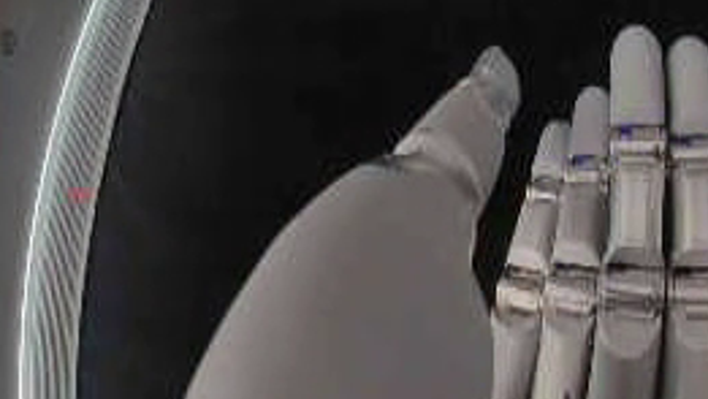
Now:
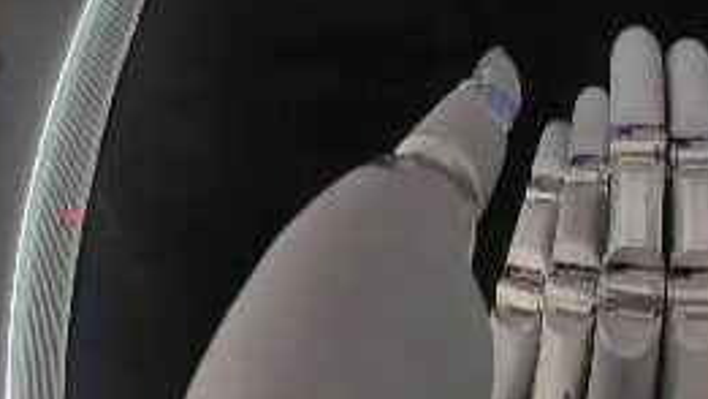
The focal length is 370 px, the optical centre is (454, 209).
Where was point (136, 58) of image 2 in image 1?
[150, 36]
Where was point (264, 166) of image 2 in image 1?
[280, 146]
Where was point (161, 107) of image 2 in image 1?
[175, 85]
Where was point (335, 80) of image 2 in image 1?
[350, 62]
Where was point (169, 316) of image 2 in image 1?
[183, 291]
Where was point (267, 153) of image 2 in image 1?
[282, 132]
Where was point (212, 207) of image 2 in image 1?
[228, 185]
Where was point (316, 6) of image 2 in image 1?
out of view
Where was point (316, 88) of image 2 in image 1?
[332, 70]
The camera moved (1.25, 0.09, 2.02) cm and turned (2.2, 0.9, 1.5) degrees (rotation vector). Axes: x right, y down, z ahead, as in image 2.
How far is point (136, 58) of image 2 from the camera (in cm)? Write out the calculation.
In image 1: (150, 36)
Lens distortion: too large to triangulate
Depth ≈ 97.6 cm
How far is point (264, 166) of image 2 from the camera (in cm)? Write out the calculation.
In image 1: (280, 146)
Lens distortion: too large to triangulate
Depth ≈ 73.5 cm
